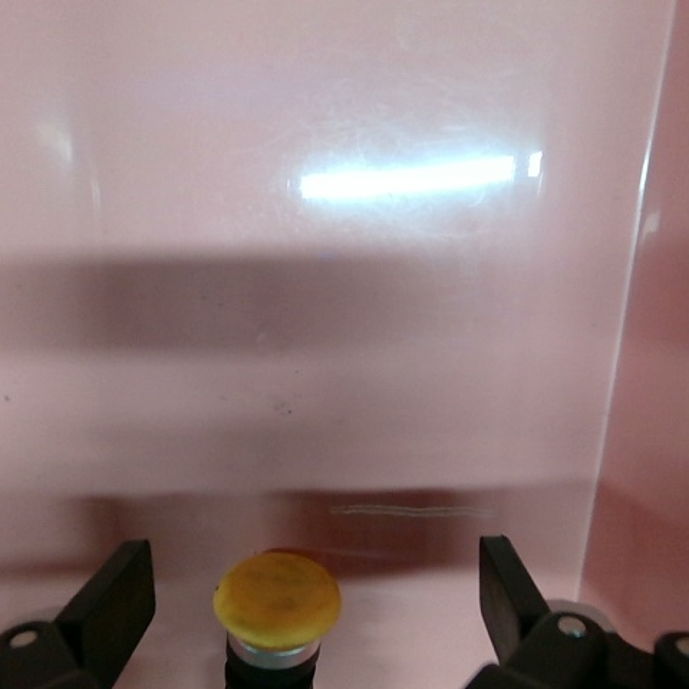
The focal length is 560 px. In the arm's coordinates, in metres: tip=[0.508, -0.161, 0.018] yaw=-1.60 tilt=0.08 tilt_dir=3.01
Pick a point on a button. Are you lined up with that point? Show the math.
Button: at (276, 606)
Where the gripper would land: (321, 510)
Offset right in the image ≈ -0.012 m
Offset up in the image ≈ -0.017 m
Image right, in the arm's axes = (cos(yaw), sin(yaw)) = (cos(-1.60), sin(-1.60)) = (-0.029, -1.000)
Image up, in the arm's axes = (-sin(yaw), cos(yaw)) = (1.000, -0.029)
Move = offset right · image right + offset up · image up = -0.012 · (-0.029, -1.000) + (-0.017) · (1.000, -0.029) = (-0.017, 0.012) m
Target = tip + move = (0.508, -0.161) + (-0.017, 0.012) = (0.491, -0.149) m
Distance to move = √((-0.017)² + 0.012²) = 0.021 m
Lined up (within 0.02 m)? 0.021 ≥ 0.02, so no
